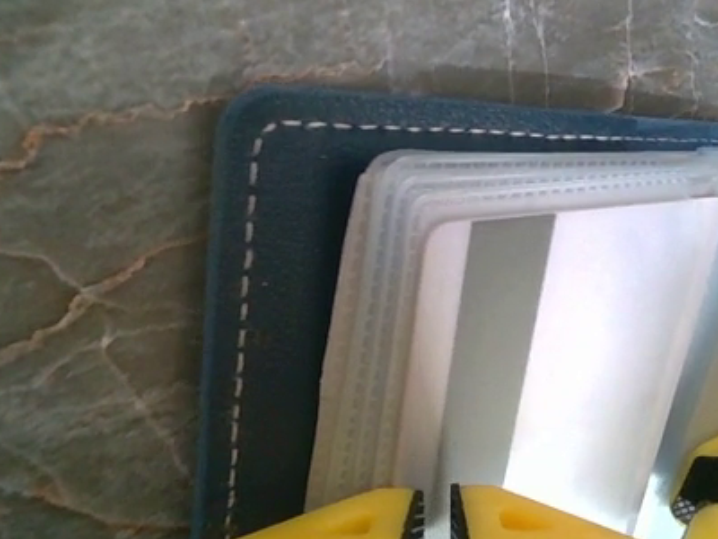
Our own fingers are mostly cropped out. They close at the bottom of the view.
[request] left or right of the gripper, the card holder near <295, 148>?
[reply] left
